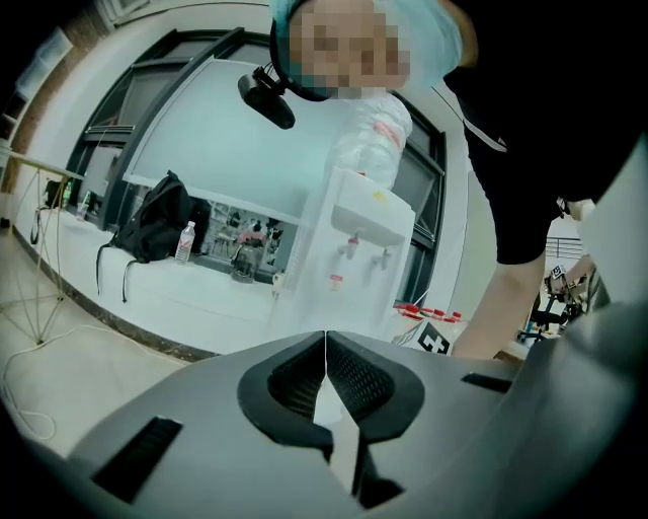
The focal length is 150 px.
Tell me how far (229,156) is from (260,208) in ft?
1.409

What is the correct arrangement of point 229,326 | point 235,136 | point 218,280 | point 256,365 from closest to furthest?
point 256,365 < point 229,326 < point 218,280 < point 235,136

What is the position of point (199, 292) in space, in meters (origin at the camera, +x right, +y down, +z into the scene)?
(-0.552, 0.153, 0.559)

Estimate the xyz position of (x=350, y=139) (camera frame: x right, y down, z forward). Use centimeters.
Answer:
(9.3, -42.0, 45.6)

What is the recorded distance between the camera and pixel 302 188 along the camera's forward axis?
1.025 metres

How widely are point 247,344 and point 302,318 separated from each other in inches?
14.23

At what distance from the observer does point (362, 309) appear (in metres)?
0.462

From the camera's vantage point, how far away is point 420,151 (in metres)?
1.251

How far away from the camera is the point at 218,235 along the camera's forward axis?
91.5 cm

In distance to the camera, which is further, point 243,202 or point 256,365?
point 243,202

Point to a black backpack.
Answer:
(152, 228)

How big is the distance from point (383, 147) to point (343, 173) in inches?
9.18

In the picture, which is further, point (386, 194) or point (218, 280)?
point (218, 280)

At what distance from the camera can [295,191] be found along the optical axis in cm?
101.4

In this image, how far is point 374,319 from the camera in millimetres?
480

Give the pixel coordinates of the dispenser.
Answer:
[357, 253]

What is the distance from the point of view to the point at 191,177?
0.751 metres

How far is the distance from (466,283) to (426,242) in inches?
21.60

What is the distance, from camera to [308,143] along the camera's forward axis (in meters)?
0.978
